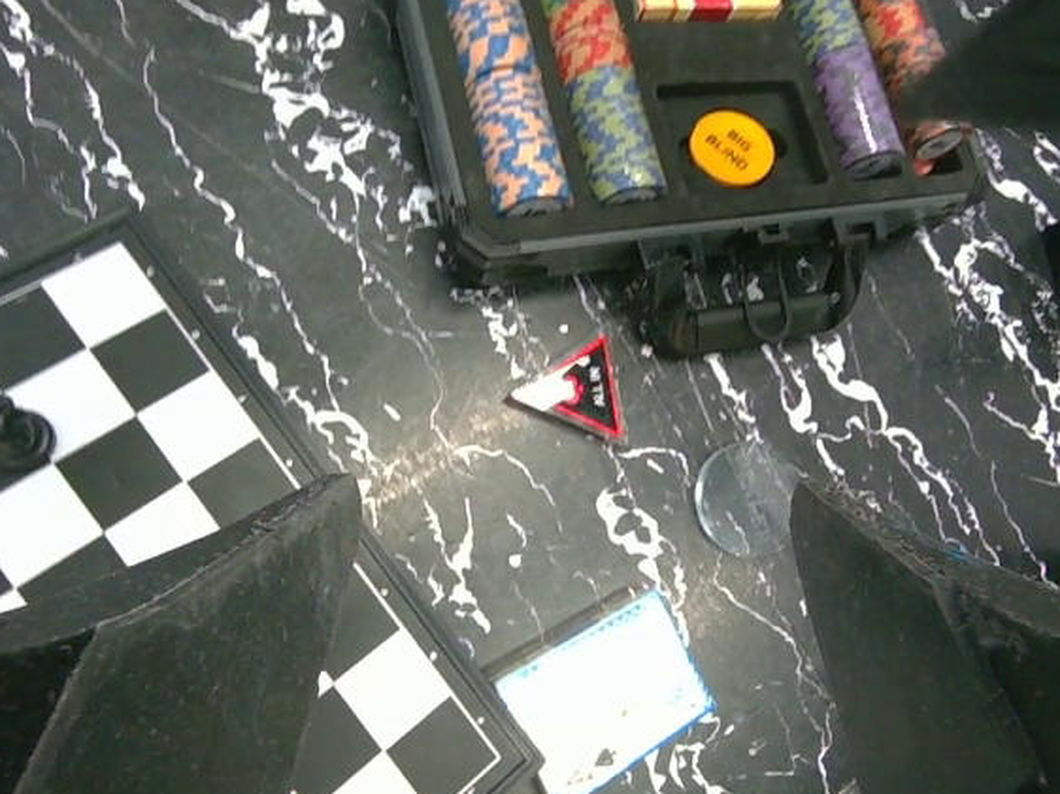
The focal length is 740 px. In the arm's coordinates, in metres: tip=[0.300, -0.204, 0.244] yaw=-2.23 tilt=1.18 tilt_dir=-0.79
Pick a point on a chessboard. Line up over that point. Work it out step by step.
Chessboard: at (176, 446)
Going straight down, the gripper lands at: (436, 570)
Error right in the picture ≈ -0.117 m
Error up in the picture ≈ 0.047 m
Picture right, in the arm's axes = (cos(yaw), sin(yaw)) = (cos(-2.23), sin(-2.23)) = (-0.612, -0.790)
Picture up, in the arm's axes = (-sin(yaw), cos(yaw)) = (0.790, -0.612)
Move = error right · picture right + error up · picture up = -0.117 · (-0.612, -0.790) + 0.047 · (0.790, -0.612) = (0.109, 0.064) m
Goal = tip + move = (0.300, -0.204) + (0.109, 0.064) = (0.409, -0.140) m
Length of the move = √(0.109² + 0.064²) = 0.126 m
Lined up before moving (within 0.02 m)? 0.126 ≥ 0.02, so no
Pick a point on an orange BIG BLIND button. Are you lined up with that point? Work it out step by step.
Orange BIG BLIND button: at (730, 144)
Going straight down, the gripper lands at: (436, 570)
Error right in the picture ≈ 0.143 m
Error up in the picture ≈ 0.236 m
Picture right, in the arm's axes = (cos(yaw), sin(yaw)) = (cos(-2.23), sin(-2.23)) = (-0.612, -0.790)
Picture up, in the arm's axes = (-sin(yaw), cos(yaw)) = (0.790, -0.612)
Move = error right · picture right + error up · picture up = 0.143 · (-0.612, -0.790) + 0.236 · (0.790, -0.612) = (0.099, -0.257) m
Goal = tip + move = (0.300, -0.204) + (0.099, -0.257) = (0.399, -0.461) m
Length of the move = √(0.099² + (-0.257)²) = 0.275 m
Lined up (within 0.02 m)? 0.275 ≥ 0.02, so no
